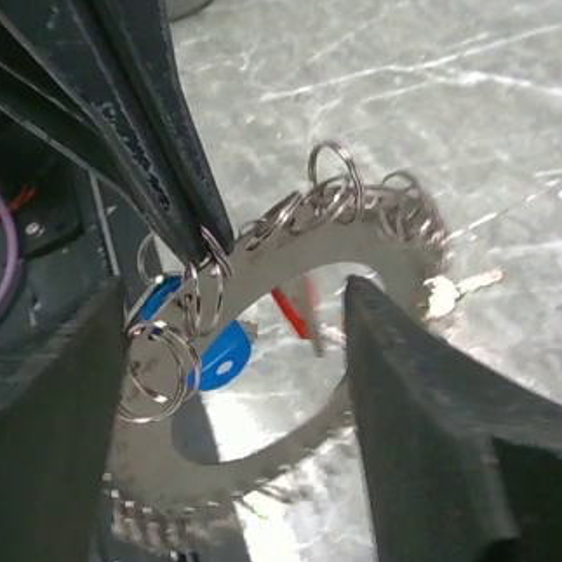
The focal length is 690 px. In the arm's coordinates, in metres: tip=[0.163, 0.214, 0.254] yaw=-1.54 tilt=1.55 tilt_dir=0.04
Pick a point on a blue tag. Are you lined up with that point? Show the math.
Blue tag: at (227, 357)
Where the gripper would land, going straight down: (419, 545)
Offset right in the picture ≈ -0.017 m
Offset up in the picture ≈ 0.005 m
Picture right, in the arm's axes = (cos(yaw), sin(yaw)) = (cos(-1.54), sin(-1.54)) = (0.031, -1.000)
Picture up, in the arm's axes = (-sin(yaw), cos(yaw)) = (1.000, 0.031)
Move = offset right · picture right + offset up · picture up = -0.017 · (0.031, -1.000) + 0.005 · (1.000, 0.031) = (0.004, 0.017) m
Goal = tip + move = (0.163, 0.214) + (0.004, 0.017) = (0.167, 0.231) m
Distance to move = √(0.004² + 0.017²) = 0.017 m
Lined up (within 0.02 m)? 0.017 < 0.02, so yes
